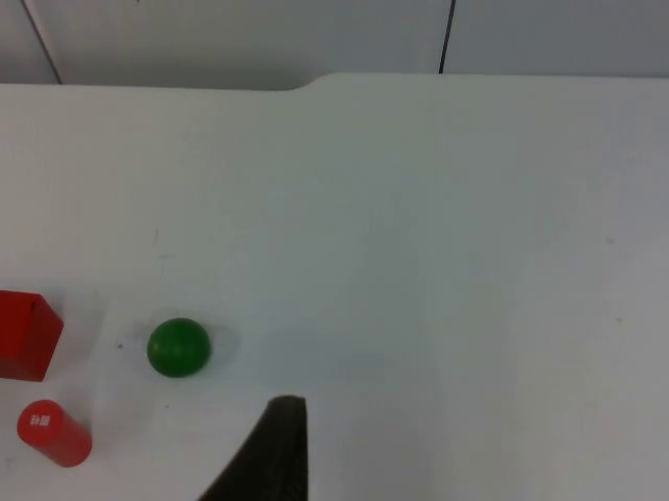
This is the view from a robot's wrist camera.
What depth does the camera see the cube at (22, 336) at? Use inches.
Somewhere near 17.5 in.

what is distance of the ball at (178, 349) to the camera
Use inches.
Close to 18.0 in.

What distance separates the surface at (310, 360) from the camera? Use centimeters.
I'd estimate 49.2 cm.

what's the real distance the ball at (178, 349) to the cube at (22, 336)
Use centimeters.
About 10.5 cm apart.

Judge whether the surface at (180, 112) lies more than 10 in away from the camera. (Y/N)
Y

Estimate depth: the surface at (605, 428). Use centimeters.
Depth: 46.4 cm.

